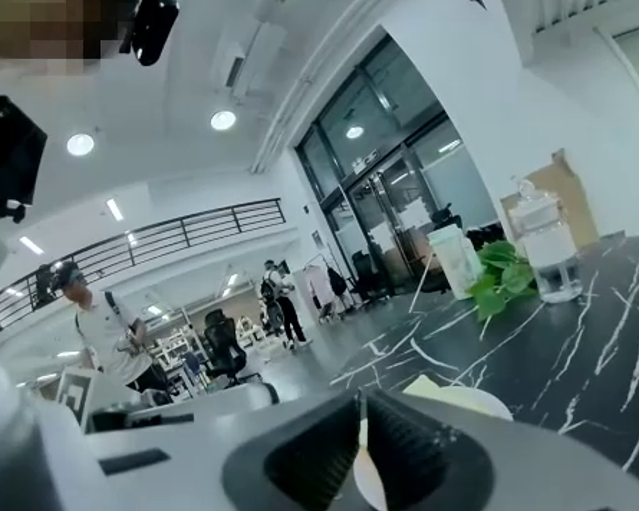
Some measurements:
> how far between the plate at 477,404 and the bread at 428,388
About 0.08 m.
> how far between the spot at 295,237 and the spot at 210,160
About 3.22 m.
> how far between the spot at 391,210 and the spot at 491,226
About 1.84 m.
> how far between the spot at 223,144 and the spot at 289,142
About 1.82 m.
